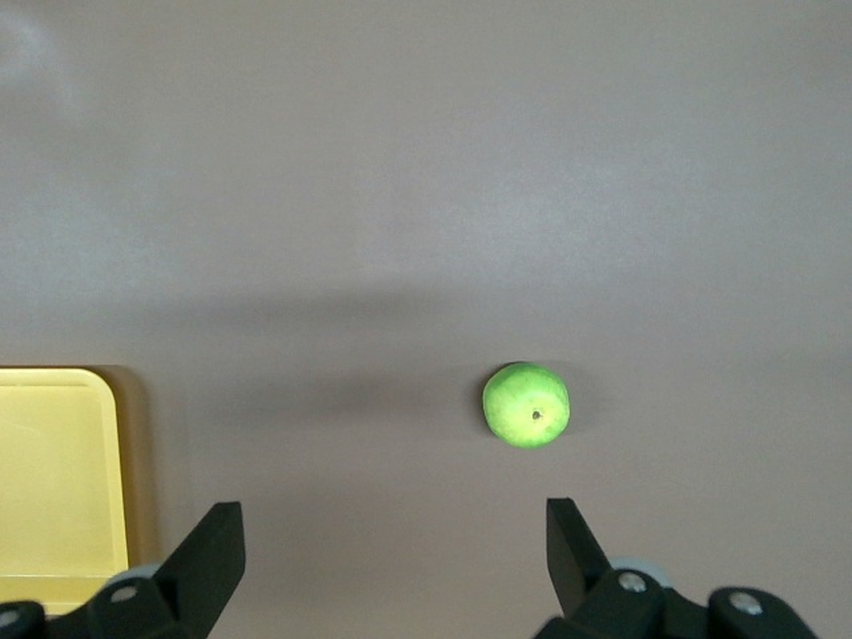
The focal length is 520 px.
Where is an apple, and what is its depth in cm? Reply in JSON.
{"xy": [525, 398], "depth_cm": 45.2}
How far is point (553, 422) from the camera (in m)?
0.451
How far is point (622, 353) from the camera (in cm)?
50.6
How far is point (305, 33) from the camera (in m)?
0.483
